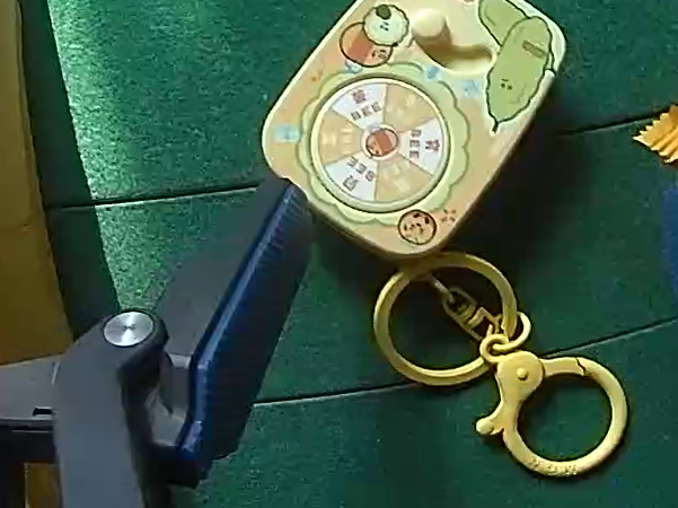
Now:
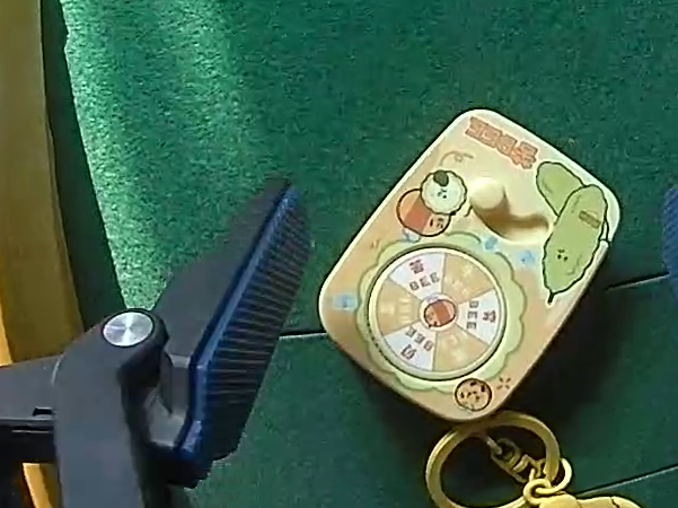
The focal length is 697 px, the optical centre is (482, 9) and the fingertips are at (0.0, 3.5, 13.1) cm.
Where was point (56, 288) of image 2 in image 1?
[17, 155]
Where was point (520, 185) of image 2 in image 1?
[462, 17]
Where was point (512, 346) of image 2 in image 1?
[456, 175]
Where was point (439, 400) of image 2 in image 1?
[382, 233]
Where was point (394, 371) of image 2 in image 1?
[335, 204]
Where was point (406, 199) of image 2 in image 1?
[349, 33]
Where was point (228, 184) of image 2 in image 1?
[185, 46]
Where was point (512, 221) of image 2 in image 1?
[455, 52]
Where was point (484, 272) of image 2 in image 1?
[427, 101]
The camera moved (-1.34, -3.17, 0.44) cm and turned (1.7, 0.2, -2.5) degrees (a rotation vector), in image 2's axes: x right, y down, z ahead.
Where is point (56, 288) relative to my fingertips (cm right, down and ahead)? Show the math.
Match in image 1: (17, 155)
Lens distortion: too large to triangulate
Estimated depth ≈ 11.7 cm
Right of the camera ≈ -8.9 cm
Down from the camera ≈ 5.8 cm
Offset = (right, down, depth) - fingertips = (-8.9, 5.8, 11.7) - (0.0, 3.5, 13.1) = (-8.9, 2.3, -1.4) cm
Between the fingers? no
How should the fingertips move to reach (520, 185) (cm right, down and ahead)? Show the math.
Match in image 1: (462, 17)
Lens distortion: small
Without the rotation = (462, 17) rotated by (-1.7, -0.2, 2.5) degrees = (459, 37)
Disparity in y = 37 - 185 = -148 px
Pixels from centre = 37 - 9 = 28 px
Depth = (focal length × move down - pixels from centre × move ahead) / disparity = (697 × (-3.17) - 28 × 0.44) / (-148) = (-2209.49 - 12.32) / (-148) = -2221.81 / (-148) = 15.0 cm
Right of the camera = (x - centre x) × depth / focal length = (520 - 482) × 15.0 / 697 = 0.8 cm
Down from the camera = (y - centre y) × depth / focal length = (185 - 9) × 15.0 / 697 = 3.8 cm
Offset = (right, down, depth) - fingertips = (0.8, 3.8, 15.0) - (0.0, 3.5, 13.1) = (0.8, 0.3, 1.9) cm
Between the fingers? no
